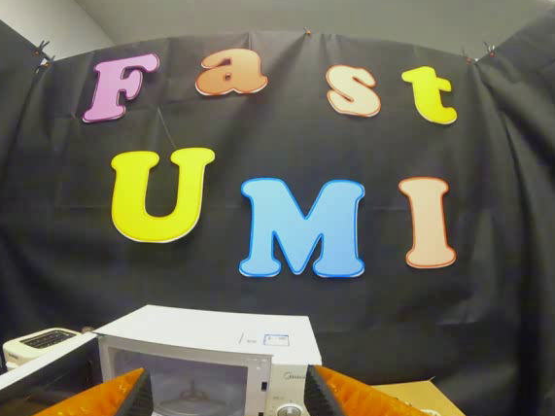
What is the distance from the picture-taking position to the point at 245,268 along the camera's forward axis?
0.80 m

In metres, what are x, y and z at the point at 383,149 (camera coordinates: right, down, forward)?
(0.324, -0.206, 0.897)

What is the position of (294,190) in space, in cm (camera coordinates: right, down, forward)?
(4.9, -5.7, 85.8)

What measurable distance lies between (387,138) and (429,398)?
0.83 meters

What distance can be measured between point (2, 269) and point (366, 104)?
138.6cm

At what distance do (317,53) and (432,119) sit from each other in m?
0.46

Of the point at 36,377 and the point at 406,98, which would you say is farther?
the point at 406,98

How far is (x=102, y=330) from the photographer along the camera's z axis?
0.45 m

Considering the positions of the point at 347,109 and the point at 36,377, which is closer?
the point at 36,377

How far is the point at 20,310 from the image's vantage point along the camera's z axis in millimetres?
730

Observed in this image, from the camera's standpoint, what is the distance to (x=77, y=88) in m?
0.90

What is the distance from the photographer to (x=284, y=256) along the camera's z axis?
32.14 inches

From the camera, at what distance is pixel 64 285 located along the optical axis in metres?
0.75

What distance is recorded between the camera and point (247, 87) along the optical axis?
926 mm

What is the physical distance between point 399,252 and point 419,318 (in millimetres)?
223

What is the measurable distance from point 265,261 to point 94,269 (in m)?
0.50

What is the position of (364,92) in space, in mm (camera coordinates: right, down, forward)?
(298, -433, 945)

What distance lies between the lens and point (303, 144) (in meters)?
0.89

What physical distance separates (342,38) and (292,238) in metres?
0.87

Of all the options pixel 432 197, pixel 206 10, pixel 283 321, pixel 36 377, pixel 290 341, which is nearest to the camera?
pixel 36 377

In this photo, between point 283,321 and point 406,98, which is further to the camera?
point 406,98

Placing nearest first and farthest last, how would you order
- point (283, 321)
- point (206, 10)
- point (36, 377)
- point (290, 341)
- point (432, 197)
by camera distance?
point (36, 377) → point (290, 341) → point (283, 321) → point (432, 197) → point (206, 10)

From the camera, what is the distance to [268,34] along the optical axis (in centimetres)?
99.5
